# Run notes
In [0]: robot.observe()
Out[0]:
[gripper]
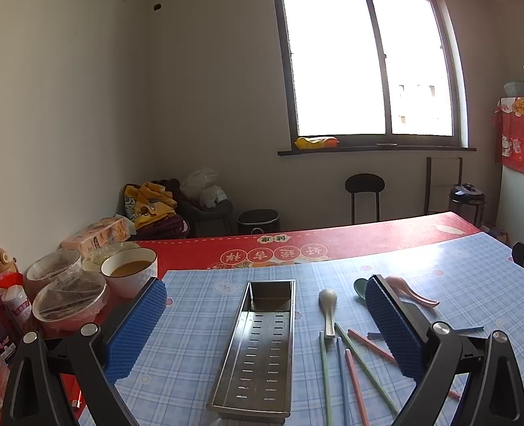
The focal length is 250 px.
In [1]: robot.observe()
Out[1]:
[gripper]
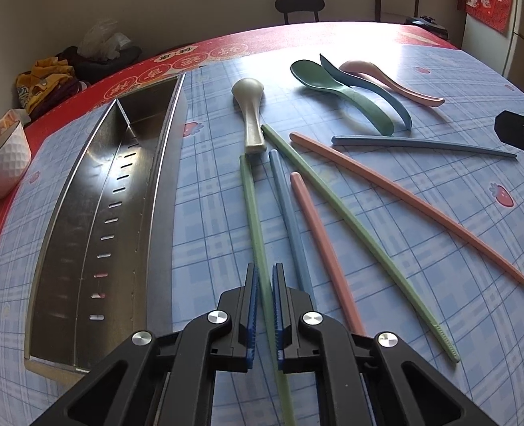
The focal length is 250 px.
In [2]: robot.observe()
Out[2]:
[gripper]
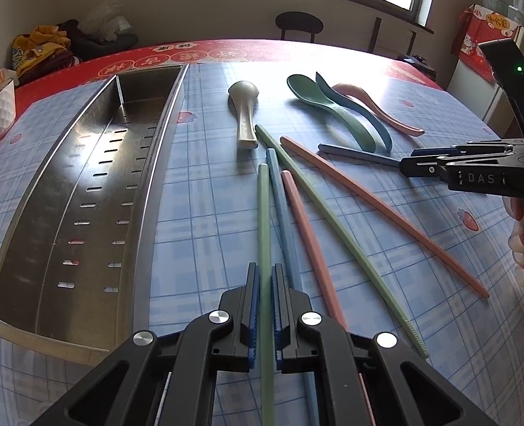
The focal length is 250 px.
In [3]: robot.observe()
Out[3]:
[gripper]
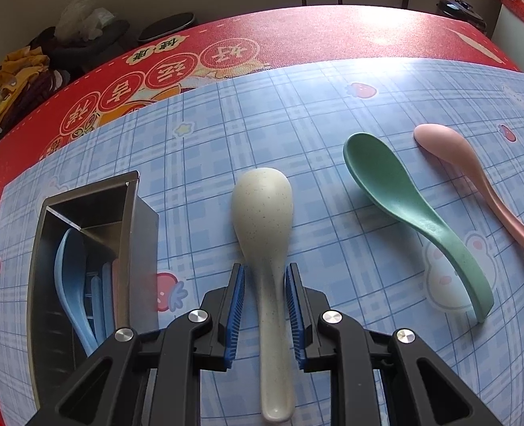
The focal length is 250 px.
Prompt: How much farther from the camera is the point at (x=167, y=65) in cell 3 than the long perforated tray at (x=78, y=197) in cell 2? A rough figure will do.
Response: 10 cm

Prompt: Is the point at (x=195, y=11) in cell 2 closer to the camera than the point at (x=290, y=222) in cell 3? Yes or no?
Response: no

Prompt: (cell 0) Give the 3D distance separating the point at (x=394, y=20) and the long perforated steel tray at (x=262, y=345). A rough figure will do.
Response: 210 cm

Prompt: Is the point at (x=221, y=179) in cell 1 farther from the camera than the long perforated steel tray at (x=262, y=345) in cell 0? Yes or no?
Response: no

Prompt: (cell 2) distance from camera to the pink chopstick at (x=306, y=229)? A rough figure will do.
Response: 15 cm

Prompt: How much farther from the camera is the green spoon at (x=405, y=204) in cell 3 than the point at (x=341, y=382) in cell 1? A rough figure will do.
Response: 8 cm

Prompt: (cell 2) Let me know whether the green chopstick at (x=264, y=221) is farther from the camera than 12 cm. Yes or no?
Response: yes

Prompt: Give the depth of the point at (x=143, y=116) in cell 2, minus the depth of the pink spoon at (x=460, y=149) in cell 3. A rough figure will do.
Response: 9 cm

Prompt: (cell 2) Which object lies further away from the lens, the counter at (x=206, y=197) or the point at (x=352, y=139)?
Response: the point at (x=352, y=139)

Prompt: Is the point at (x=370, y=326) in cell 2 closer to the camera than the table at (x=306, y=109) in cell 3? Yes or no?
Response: yes

